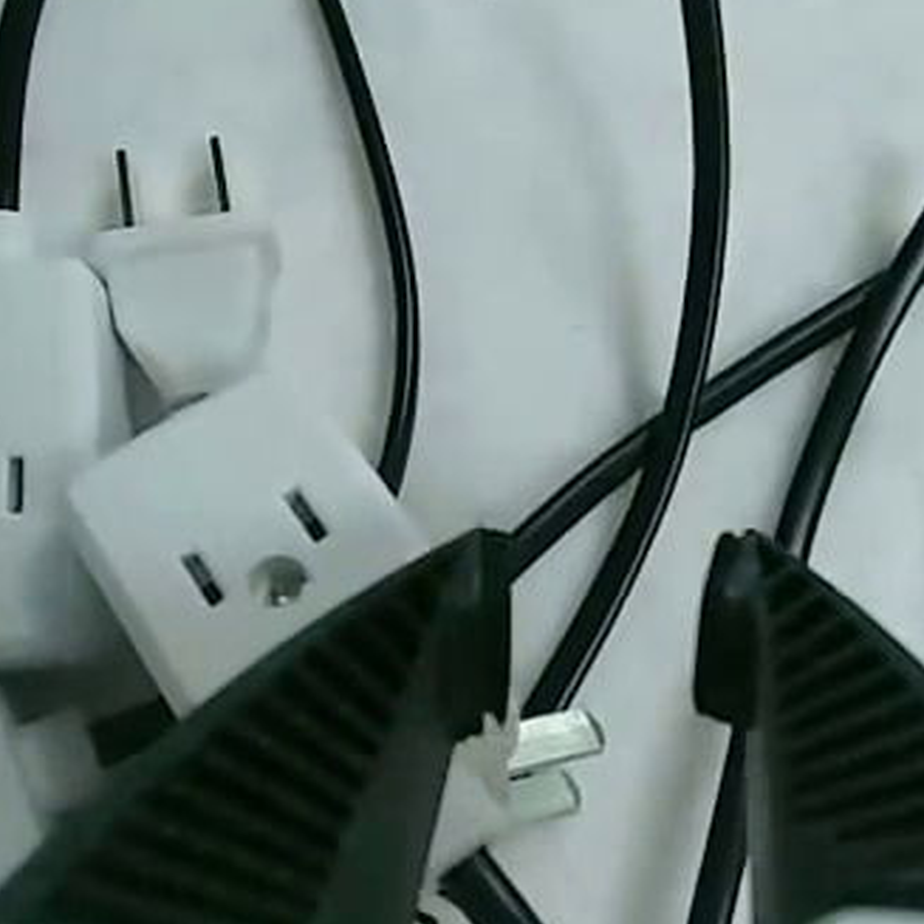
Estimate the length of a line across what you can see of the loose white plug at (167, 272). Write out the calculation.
Actual size ≈ 2.2 cm
Opposite edges: (109, 296), (269, 232)
Size in the image = sqrt((269 - 109)^2 + (296 - 232)^2) = 172 px
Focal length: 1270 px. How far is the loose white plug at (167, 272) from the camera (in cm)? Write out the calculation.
Depth = focal length * actual size / size in the image = 1270 * 2.2 / 172 = 16.2 cm
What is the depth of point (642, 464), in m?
0.177
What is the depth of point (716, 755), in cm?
16.9
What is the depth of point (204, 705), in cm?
10.4
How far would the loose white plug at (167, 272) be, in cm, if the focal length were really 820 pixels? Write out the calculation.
Depth = focal length * actual size / size in the image = 820 * 2.2 / 172 = 10.5 cm
